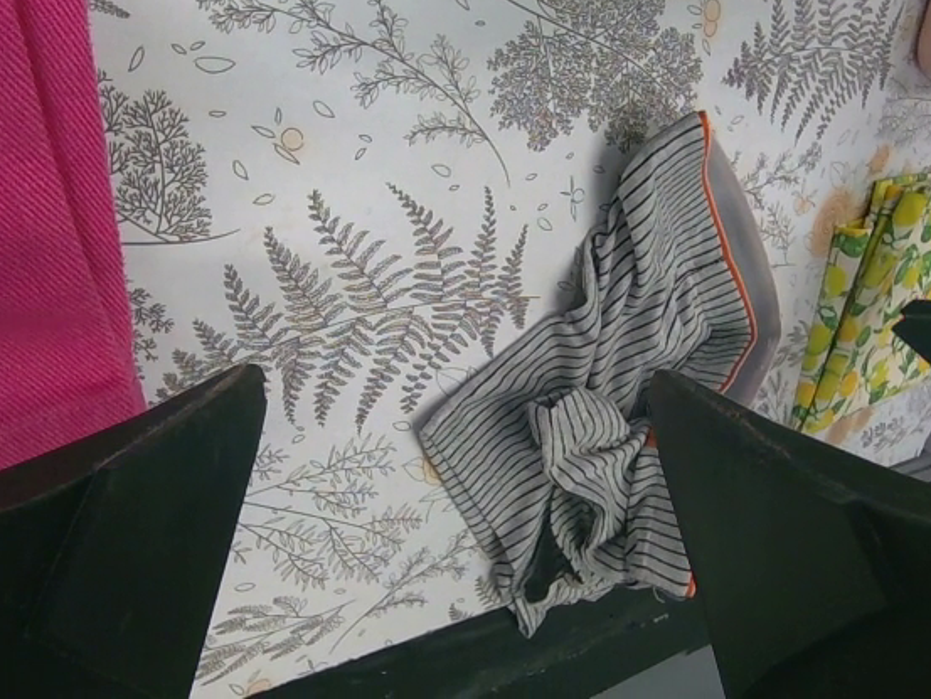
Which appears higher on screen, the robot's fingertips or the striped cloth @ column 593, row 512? the robot's fingertips
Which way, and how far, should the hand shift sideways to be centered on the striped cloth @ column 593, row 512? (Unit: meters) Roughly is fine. right: 0.07 m
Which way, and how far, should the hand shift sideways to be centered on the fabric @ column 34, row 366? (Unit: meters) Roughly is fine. left: 0.11 m
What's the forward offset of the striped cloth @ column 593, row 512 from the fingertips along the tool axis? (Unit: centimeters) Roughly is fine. ~5 cm
